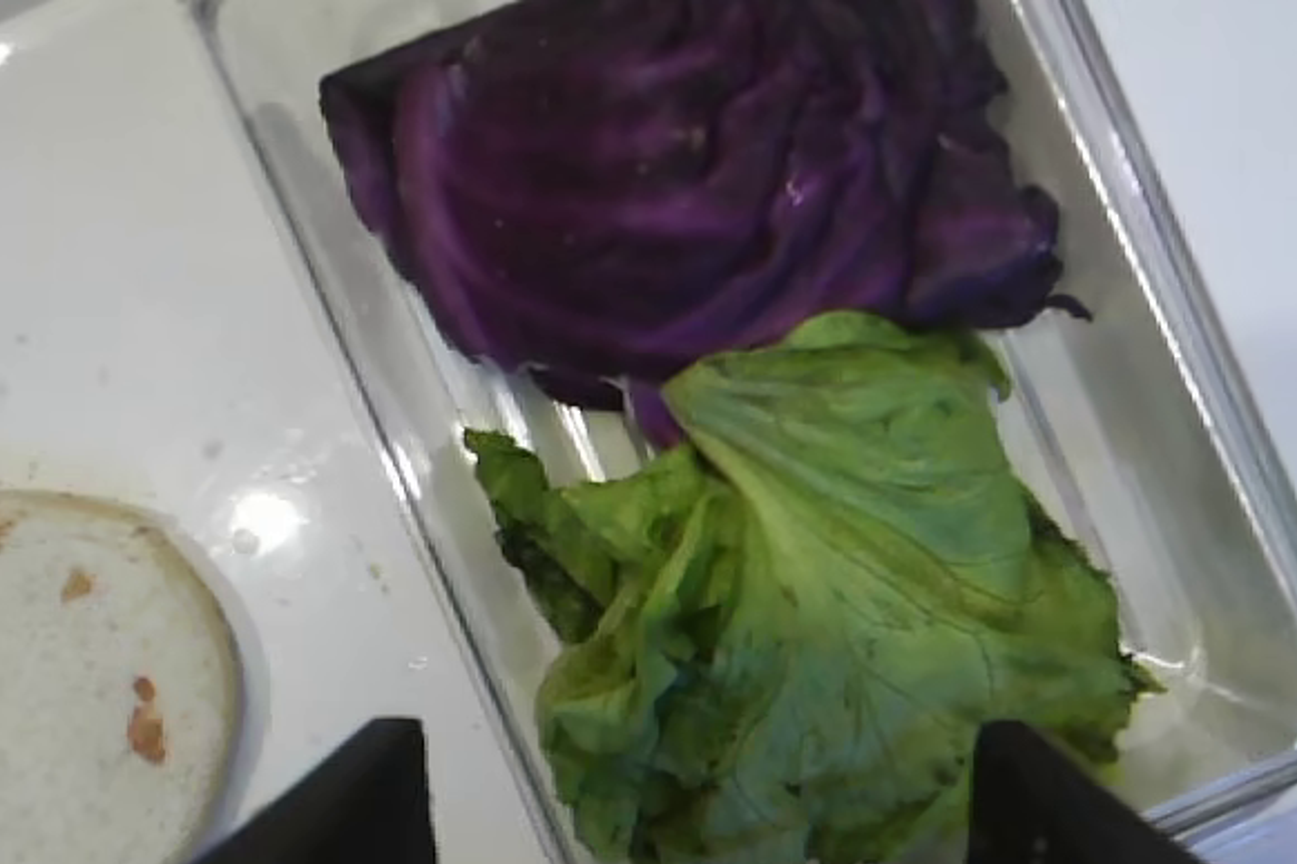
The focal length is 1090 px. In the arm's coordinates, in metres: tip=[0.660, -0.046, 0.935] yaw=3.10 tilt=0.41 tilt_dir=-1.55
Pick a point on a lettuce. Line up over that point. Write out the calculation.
Lettuce: pixel (820, 628)
Going straight down, the gripper lands at: (709, 703)
Error right in the image ≈ 0.019 m
Error up in the image ≈ 0.013 m
Image right, in the arm's axes = (cos(yaw), sin(yaw)) = (cos(3.10), sin(3.10)) = (-0.999, 0.042)
Image up, in the arm's axes = (-sin(yaw), cos(yaw)) = (-0.042, -0.999)
Move = error right * image right + error up * image up = 0.019 * (-0.999, 0.042) + 0.013 * (-0.042, -0.999) = (-0.020, -0.012) m
Goal = tip + move = (0.660, -0.046) + (-0.020, -0.012) = (0.640, -0.058) m
Length of the move = sqrt((-0.020)^2 + (-0.012)^2) = 0.023 m
Lined up already (within 0.02 m)? 0.023 >= 0.02, so no
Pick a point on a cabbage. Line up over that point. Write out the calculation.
Cabbage: pixel (697, 188)
Going straight down, the gripper lands at: (709, 703)
Error right in the image ≈ -0.002 m
Error up in the image ≈ 0.088 m
Image right, in the arm's axes = (cos(yaw), sin(yaw)) = (cos(3.10), sin(3.10)) = (-0.999, 0.042)
Image up, in the arm's axes = (-sin(yaw), cos(yaw)) = (-0.042, -0.999)
Move = error right * image right + error up * image up = -0.002 * (-0.999, 0.042) + 0.088 * (-0.042, -0.999) = (-0.002, -0.088) m
Goal = tip + move = (0.660, -0.046) + (-0.002, -0.088) = (0.658, -0.134) m
Length of the move = sqrt((-0.002)^2 + (-0.088)^2) = 0.088 m
Lined up already (within 0.02 m)? 0.088 >= 0.02, so no
